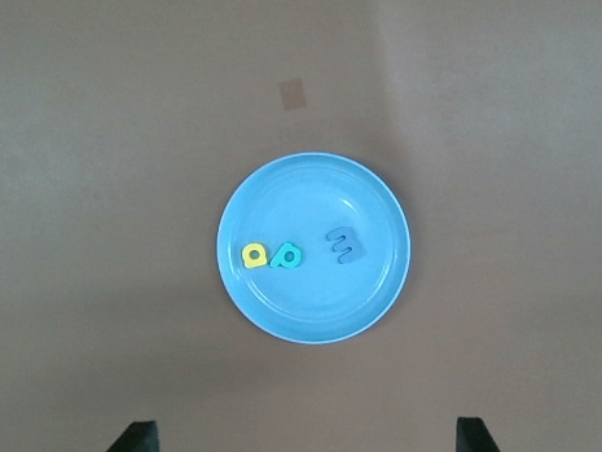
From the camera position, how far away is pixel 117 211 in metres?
0.552

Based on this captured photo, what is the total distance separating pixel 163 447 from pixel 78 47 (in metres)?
0.443

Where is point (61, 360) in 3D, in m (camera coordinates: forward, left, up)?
(0.573, 0.265, -0.150)

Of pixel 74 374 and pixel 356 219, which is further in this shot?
pixel 74 374

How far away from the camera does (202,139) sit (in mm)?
538

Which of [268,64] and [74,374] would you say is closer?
[268,64]

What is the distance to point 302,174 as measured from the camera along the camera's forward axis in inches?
20.59

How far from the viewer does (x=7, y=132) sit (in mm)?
555

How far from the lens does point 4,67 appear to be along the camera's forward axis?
1.799 ft

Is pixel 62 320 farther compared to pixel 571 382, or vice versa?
pixel 62 320

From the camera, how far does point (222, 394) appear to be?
0.562 meters

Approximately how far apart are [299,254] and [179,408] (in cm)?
22.4

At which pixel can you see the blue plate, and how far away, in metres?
[312,311], 0.538 metres

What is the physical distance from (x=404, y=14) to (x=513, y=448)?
0.487 m

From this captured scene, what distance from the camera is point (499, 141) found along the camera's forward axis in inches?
20.15

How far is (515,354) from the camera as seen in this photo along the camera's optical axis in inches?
20.85

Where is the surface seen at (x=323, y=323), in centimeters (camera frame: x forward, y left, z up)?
(53.4, -2.4, -10.4)

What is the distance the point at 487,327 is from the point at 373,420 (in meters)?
0.164
